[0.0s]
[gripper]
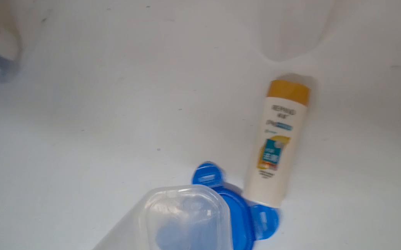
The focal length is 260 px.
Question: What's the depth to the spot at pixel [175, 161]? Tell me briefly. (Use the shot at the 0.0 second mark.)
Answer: About 291 millimetres.

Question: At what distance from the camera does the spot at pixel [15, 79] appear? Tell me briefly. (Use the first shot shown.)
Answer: Looks like 357 millimetres.

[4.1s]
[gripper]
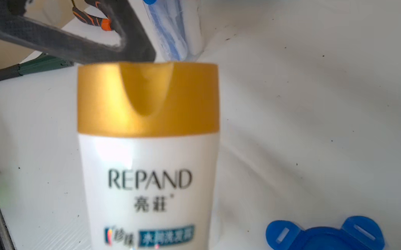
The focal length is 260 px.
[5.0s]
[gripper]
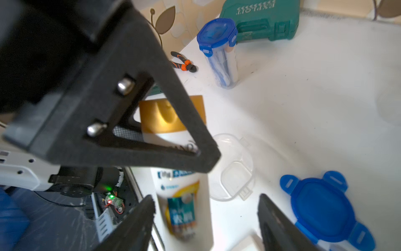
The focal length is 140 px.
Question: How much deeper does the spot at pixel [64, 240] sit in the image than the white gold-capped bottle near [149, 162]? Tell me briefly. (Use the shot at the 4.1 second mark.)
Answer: Estimated 235 millimetres.

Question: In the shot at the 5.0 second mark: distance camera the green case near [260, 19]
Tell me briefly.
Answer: About 418 millimetres from the camera.

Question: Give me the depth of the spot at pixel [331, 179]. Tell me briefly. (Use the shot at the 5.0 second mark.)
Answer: About 243 millimetres.

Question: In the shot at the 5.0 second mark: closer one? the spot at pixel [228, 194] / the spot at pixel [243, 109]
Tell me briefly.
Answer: Should be the spot at pixel [228, 194].

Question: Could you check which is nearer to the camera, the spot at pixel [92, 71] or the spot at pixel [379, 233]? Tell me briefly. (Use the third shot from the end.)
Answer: Closer: the spot at pixel [379, 233]

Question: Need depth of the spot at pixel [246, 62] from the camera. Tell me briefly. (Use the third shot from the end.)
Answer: Roughly 295 millimetres from the viewpoint.

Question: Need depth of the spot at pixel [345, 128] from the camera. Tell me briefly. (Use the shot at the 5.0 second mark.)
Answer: 274 millimetres from the camera.

